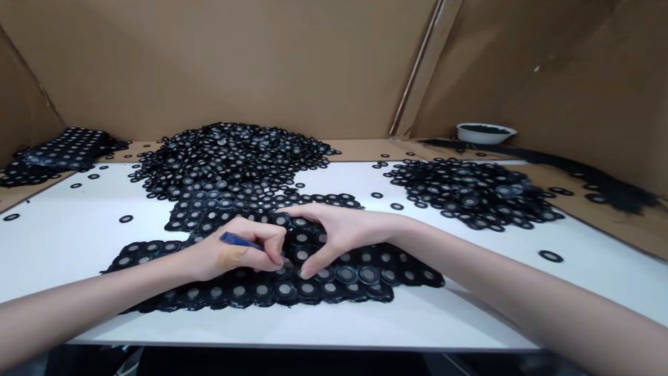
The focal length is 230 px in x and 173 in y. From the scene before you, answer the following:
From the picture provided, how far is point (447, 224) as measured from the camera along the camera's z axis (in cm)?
39.0

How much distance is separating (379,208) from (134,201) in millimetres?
411

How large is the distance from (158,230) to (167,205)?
2.78 inches

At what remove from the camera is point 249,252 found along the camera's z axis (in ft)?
0.644

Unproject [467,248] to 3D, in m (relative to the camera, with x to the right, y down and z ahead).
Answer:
(0.104, 0.065, 0.238)

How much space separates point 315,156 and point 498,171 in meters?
0.310

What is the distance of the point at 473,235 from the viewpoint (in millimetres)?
376

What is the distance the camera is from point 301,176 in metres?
0.462

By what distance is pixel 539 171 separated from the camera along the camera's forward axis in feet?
1.882

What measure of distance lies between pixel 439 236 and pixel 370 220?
5.5 cm

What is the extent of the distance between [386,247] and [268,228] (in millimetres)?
139

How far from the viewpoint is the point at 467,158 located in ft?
2.048

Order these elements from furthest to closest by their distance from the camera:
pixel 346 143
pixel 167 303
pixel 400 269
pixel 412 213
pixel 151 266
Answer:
pixel 346 143 > pixel 412 213 > pixel 400 269 > pixel 167 303 > pixel 151 266

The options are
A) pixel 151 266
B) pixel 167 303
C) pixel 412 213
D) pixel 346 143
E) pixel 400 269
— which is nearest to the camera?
pixel 151 266

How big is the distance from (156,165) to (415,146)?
62.8cm

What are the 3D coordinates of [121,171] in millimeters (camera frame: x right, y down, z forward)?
(-459, -45, 388)

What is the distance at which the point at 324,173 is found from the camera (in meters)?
0.488

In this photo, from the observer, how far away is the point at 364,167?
1.753ft

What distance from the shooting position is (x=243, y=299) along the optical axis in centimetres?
21.7

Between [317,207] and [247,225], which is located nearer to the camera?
[247,225]

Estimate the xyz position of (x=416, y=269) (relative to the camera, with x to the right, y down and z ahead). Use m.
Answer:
(0.080, 0.113, 0.291)
